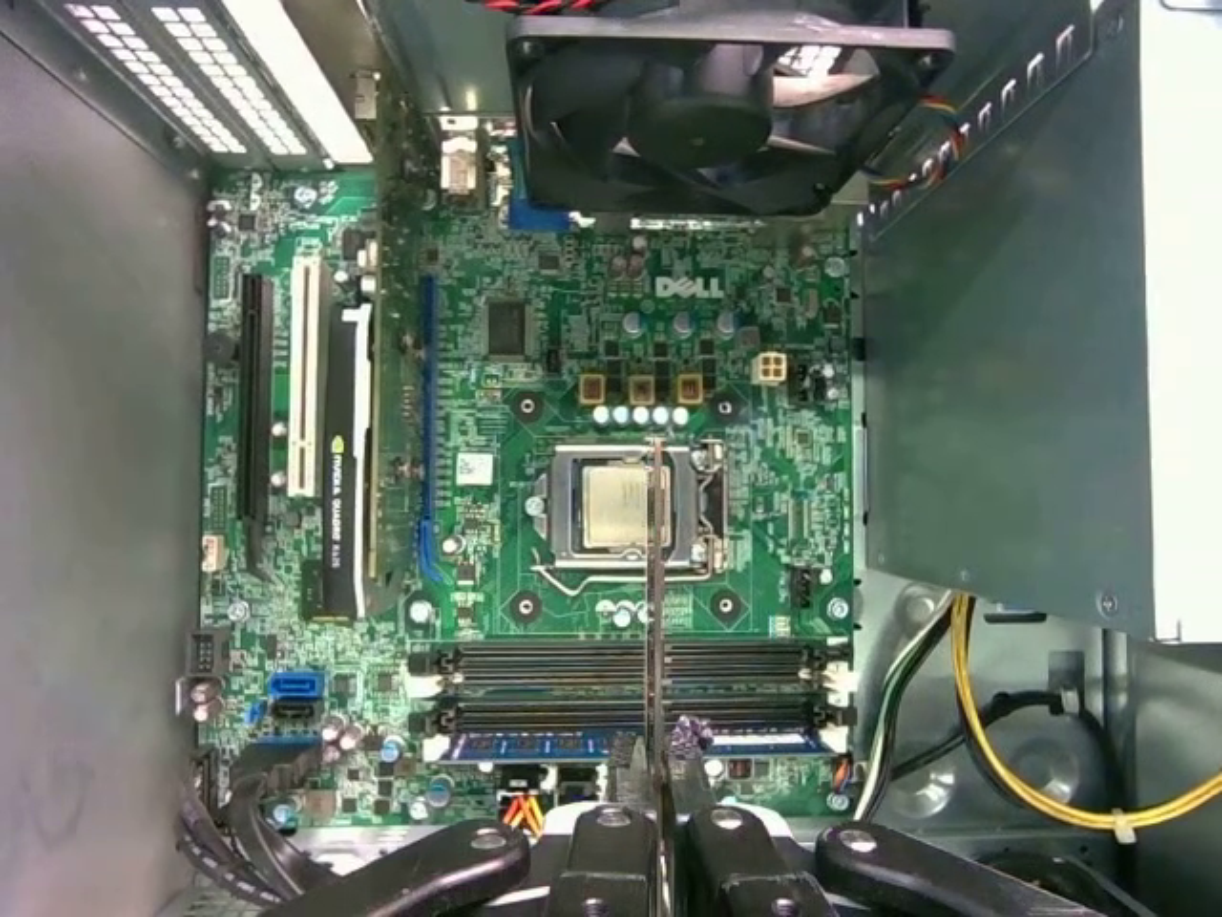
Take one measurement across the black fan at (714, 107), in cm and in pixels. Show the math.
Physical size: about 9.2 cm
Opposite edges: (518, 107), (909, 107)
Size in the image = 909 - 518 = 391 px
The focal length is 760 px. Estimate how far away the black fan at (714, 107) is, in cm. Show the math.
Depth = focal length * physical size / size in the image = 760 * 9.2 / 391 = 17.9 cm
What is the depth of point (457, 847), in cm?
10.2
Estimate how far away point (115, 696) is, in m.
0.231
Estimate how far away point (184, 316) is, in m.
0.271
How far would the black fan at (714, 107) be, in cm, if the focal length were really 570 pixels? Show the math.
Depth = focal length * physical size / size in the image = 570 * 9.2 / 391 = 13.4 cm
